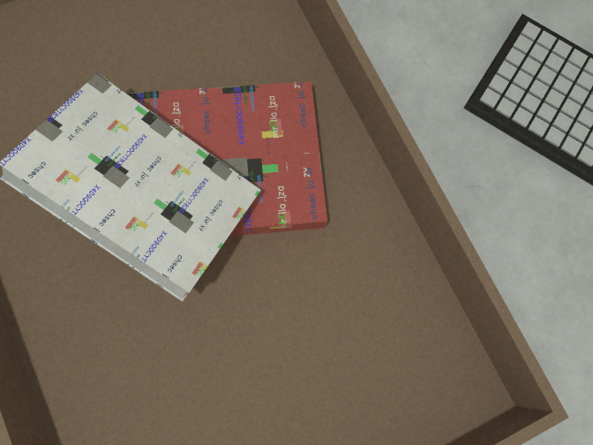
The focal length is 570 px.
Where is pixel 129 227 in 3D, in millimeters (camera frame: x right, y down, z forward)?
(-130, 4, 452)

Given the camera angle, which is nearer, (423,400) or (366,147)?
(423,400)

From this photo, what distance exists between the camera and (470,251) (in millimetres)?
482

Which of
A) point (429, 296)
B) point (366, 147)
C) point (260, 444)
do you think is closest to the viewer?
point (260, 444)

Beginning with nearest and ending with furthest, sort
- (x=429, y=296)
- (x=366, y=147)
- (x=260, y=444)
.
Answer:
1. (x=260, y=444)
2. (x=429, y=296)
3. (x=366, y=147)

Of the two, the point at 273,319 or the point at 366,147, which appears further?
the point at 366,147

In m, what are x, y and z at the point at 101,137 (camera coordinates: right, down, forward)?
(-0.158, -0.069, 0.473)

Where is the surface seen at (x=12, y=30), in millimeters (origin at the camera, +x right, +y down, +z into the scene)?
(-290, -197, 597)

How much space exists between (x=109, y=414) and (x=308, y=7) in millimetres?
436

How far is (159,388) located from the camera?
513 millimetres

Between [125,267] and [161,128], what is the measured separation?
5.35 inches

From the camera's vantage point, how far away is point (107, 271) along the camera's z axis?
53.8cm

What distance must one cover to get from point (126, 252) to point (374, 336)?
23.5cm

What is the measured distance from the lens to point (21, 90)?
581 millimetres

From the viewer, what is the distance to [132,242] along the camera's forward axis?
17.67 inches

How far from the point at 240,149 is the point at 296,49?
0.456 feet

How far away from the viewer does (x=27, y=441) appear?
1.500 ft

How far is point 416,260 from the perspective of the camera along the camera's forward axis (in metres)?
0.552

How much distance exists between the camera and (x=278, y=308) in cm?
53.5

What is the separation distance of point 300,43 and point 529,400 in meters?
0.411

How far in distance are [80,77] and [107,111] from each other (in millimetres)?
131

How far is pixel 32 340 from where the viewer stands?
20.45 inches
